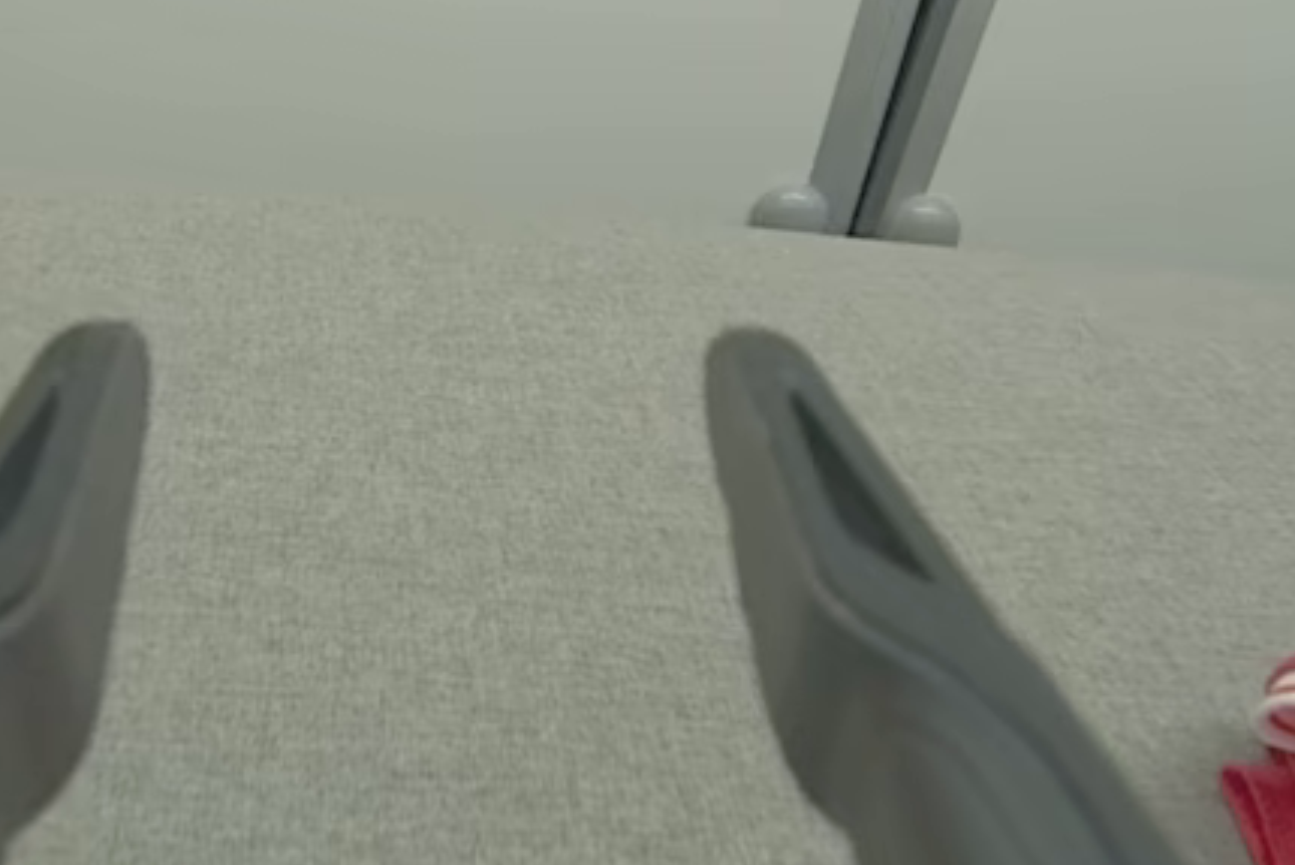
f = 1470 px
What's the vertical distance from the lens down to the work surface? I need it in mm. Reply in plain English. The camera is at 201 millimeters.
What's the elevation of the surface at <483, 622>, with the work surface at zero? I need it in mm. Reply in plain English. Its height is 0 millimeters.
